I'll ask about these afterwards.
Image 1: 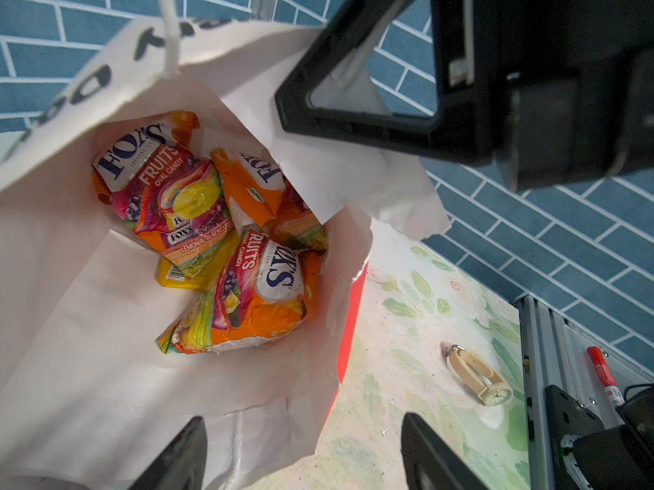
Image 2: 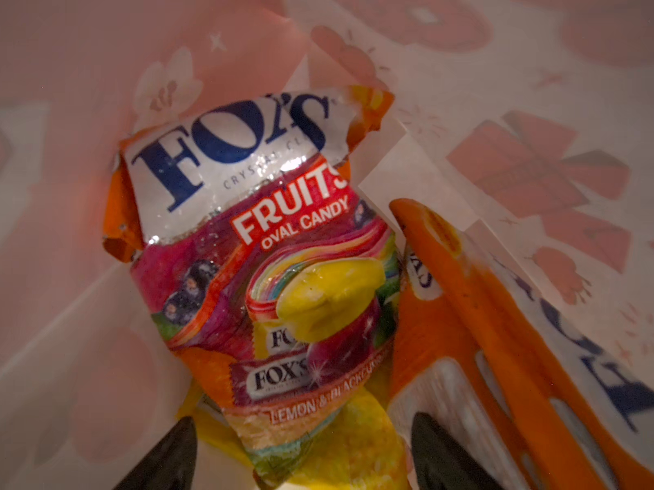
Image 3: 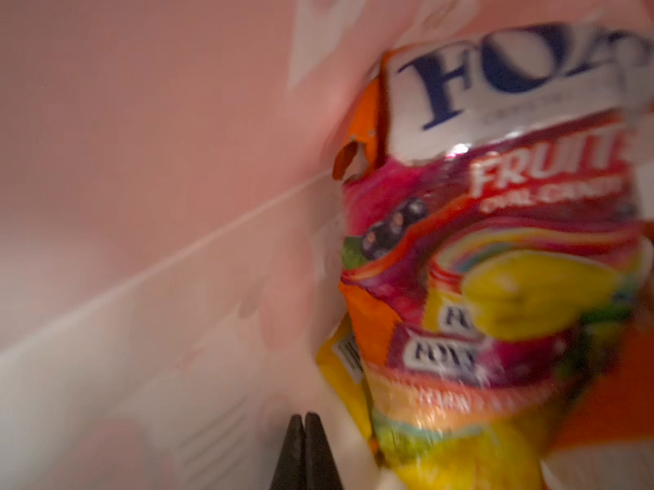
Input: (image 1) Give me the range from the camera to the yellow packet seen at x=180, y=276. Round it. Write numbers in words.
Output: twenty-seven centimetres
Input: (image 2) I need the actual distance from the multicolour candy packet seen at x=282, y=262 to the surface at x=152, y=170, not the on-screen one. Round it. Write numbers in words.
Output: four centimetres
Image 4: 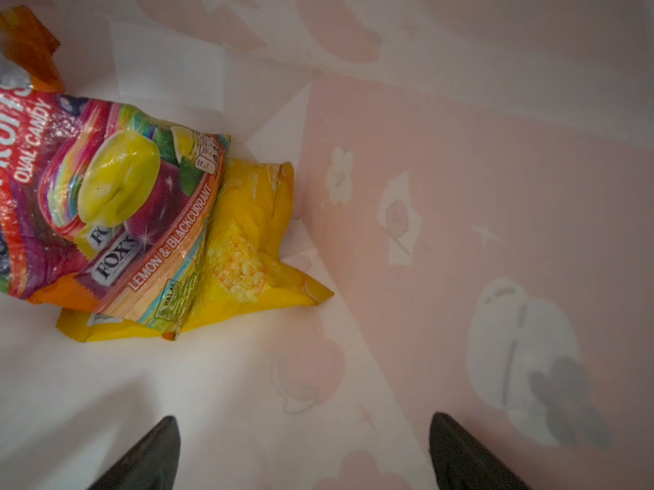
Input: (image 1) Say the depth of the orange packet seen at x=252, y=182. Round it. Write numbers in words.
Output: twenty-four centimetres
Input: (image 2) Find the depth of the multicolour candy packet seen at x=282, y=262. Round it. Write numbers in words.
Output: eight centimetres
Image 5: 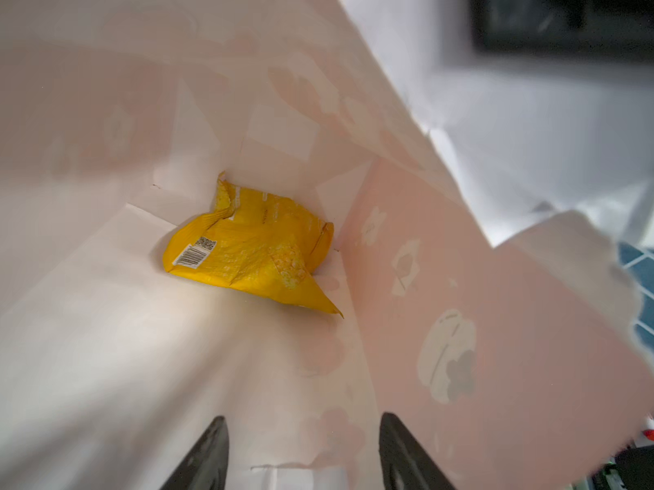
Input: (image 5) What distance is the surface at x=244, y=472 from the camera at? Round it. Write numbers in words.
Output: fifteen centimetres
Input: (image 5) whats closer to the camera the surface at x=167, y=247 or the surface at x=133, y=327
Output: the surface at x=133, y=327
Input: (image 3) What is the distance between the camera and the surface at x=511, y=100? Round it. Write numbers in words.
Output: seven centimetres
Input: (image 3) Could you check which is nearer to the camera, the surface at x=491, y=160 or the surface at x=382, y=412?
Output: the surface at x=491, y=160
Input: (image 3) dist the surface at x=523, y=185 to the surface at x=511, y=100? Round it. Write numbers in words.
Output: two centimetres
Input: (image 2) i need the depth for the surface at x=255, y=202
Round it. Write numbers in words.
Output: eight centimetres
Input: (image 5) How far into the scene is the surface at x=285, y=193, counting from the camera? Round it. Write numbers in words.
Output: thirty-one centimetres
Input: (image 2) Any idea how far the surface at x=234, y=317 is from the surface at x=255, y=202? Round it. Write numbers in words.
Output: three centimetres
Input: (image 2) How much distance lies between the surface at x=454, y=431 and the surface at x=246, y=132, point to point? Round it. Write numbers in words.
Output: ten centimetres
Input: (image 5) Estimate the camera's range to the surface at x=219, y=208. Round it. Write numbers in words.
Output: twenty-seven centimetres
